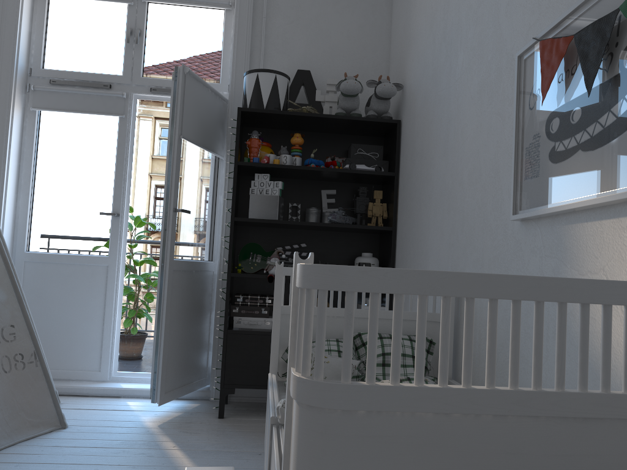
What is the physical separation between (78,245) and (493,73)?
2.65 metres

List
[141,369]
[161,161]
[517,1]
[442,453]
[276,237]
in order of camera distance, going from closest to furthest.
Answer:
1. [442,453]
2. [517,1]
3. [276,237]
4. [141,369]
5. [161,161]

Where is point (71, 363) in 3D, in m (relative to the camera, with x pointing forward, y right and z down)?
(3.32, -1.48, 0.76)

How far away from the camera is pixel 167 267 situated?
9.33ft

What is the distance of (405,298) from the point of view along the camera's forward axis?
9.03 ft

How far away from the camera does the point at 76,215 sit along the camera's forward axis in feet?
11.1

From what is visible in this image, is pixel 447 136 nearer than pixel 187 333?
Yes

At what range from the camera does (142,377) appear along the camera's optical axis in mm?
3381

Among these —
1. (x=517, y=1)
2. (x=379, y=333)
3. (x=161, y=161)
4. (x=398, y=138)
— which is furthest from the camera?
(x=161, y=161)

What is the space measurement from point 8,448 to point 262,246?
5.33ft

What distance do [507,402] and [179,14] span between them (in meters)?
3.45

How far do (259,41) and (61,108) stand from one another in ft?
4.26

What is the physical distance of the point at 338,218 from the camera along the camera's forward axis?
3.05 m

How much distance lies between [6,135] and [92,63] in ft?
2.27

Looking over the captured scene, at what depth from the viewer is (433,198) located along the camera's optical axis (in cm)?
238

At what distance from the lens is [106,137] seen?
342 cm

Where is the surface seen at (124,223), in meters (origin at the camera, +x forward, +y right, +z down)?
(3.43, -1.19, -0.10)

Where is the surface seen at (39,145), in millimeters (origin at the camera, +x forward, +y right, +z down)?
(3378, -1705, -582)

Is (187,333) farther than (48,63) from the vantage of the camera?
No

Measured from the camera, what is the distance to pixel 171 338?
114 inches

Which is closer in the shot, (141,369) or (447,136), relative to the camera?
(447,136)

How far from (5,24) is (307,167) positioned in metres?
2.02

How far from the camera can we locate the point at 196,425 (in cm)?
273
